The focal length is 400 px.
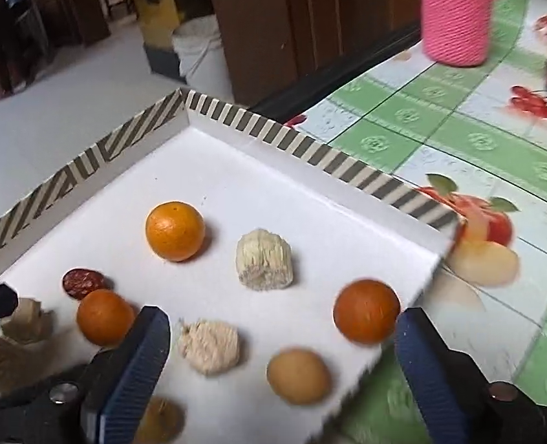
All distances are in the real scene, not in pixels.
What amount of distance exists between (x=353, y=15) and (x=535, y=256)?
4.421 feet

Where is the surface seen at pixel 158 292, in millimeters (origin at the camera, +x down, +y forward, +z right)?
(40, 218, -66)

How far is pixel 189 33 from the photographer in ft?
5.719

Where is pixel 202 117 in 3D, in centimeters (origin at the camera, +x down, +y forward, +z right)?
(-7.9, 29.5, -5.4)

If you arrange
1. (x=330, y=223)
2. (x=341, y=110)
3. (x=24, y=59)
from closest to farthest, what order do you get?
(x=330, y=223) → (x=341, y=110) → (x=24, y=59)

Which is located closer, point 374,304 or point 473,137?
point 374,304

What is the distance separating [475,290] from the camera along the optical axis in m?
0.198

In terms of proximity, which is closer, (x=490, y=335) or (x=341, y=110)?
(x=490, y=335)

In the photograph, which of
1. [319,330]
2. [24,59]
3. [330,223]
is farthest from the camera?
[24,59]

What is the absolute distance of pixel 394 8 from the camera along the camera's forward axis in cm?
117.1

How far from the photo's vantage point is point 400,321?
0.366ft

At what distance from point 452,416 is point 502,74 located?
403 millimetres

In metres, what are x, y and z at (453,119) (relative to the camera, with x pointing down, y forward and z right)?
(-0.086, 0.306, 0.153)

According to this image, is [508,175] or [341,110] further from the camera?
[341,110]

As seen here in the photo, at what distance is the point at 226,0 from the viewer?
1.426 metres

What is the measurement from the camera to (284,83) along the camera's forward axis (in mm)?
1542

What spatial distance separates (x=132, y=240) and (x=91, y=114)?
217.6cm

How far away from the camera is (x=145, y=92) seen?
215.6 centimetres

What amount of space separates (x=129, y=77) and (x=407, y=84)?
7.880ft

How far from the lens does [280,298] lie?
0.683 ft

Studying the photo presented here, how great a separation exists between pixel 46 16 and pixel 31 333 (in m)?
4.052

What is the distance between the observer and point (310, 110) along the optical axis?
332 millimetres

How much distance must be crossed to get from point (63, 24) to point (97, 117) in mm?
1894
